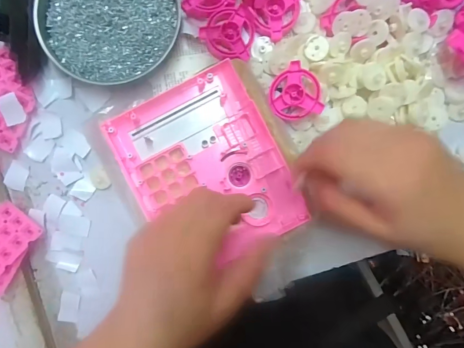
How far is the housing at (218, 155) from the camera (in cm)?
28.8
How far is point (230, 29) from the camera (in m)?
0.302
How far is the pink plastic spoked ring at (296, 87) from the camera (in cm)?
30.1
